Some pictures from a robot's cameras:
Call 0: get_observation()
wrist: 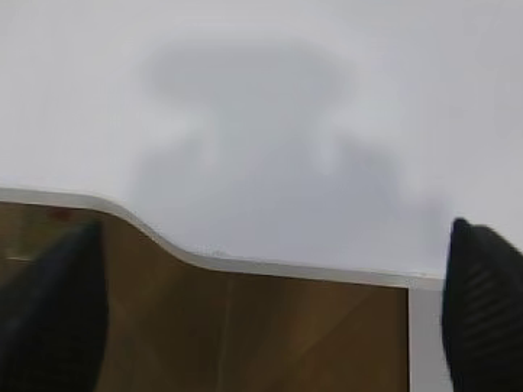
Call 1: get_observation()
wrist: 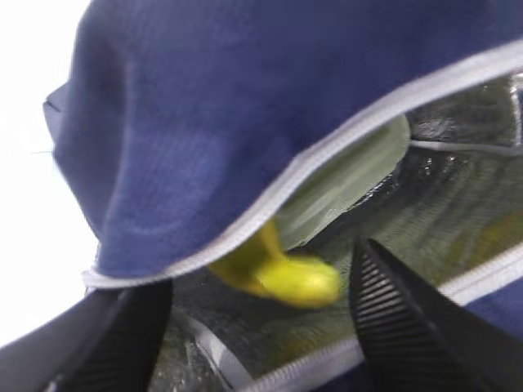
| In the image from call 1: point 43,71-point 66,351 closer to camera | Point 66,351. |
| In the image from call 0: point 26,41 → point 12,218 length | 88.5 cm. |
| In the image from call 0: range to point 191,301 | 113.8 cm. |
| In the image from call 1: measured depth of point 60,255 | 24.3 cm. |
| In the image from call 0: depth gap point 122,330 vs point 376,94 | 76.5 cm. |
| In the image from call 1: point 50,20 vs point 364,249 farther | Point 50,20. |
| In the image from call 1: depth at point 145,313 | 9.7 cm. |
